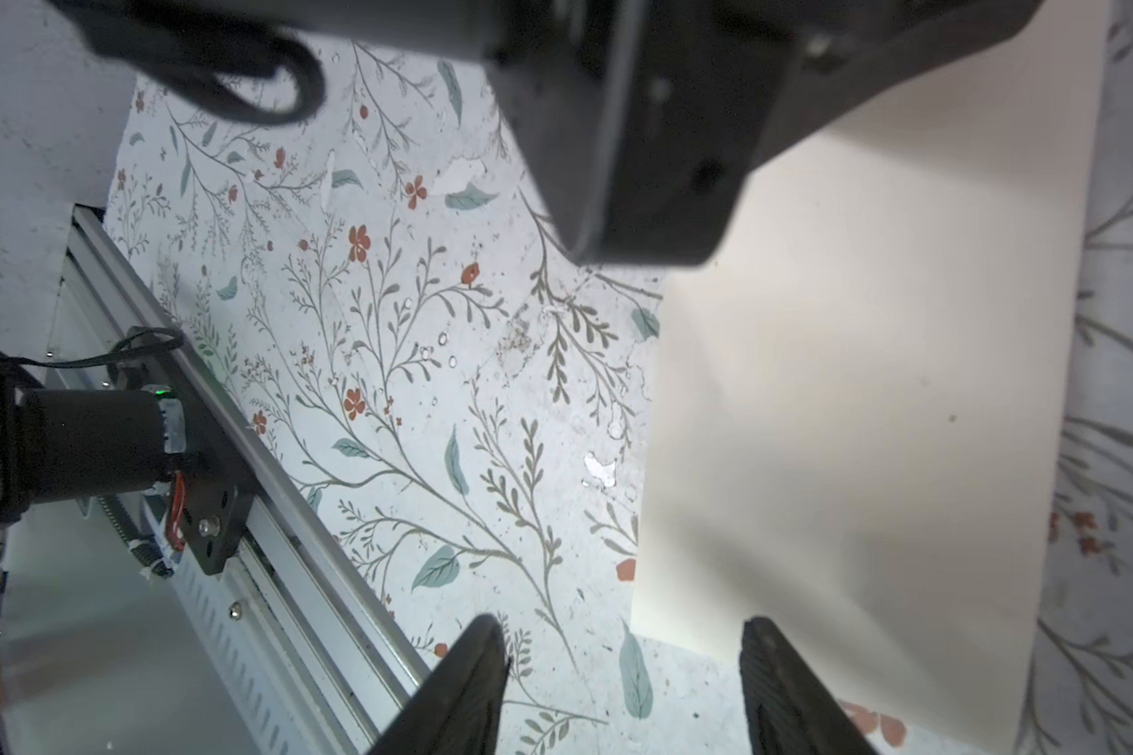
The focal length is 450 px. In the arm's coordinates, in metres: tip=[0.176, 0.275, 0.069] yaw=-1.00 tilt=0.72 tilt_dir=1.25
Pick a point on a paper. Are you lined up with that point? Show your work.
Paper: pixel (864, 347)
Going straight down, the gripper lands at: (706, 567)
Gap right in the picture: about 0.048 m
Gap up in the picture: about 0.063 m
Picture right, in the arm's axes = (cos(yaw), sin(yaw)) = (cos(-1.00), sin(-1.00)) = (0.540, -0.841)
Picture up, in the arm's axes = (-sin(yaw), cos(yaw)) = (0.841, 0.540)
Move = gap right * picture right + gap up * picture up = 0.048 * (0.540, -0.841) + 0.063 * (0.841, 0.540) = (0.079, -0.006) m
New position = tip + move = (0.176, 0.275) + (0.079, -0.006) = (0.255, 0.269) m
Distance to move = sqrt(0.079^2 + (-0.006)^2) = 0.079 m
Lined up (within 0.02 m)? 0.079 >= 0.02, so no
